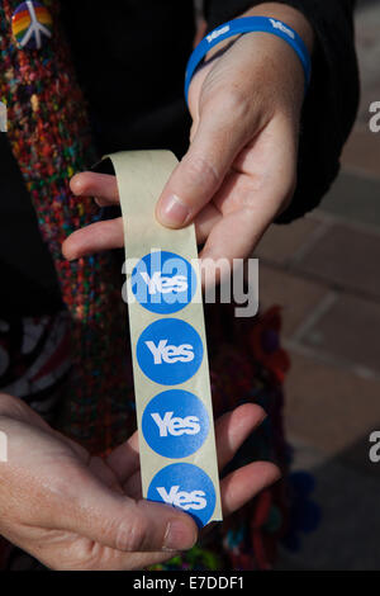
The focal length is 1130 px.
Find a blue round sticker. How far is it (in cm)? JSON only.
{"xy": [175, 424], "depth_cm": 60.3}
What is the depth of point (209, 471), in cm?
60.1
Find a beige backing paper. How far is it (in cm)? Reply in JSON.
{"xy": [139, 242], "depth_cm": 60.6}
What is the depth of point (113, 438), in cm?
66.8
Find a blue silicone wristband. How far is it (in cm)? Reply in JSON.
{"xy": [248, 28], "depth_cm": 66.5}
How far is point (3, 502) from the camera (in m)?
0.588
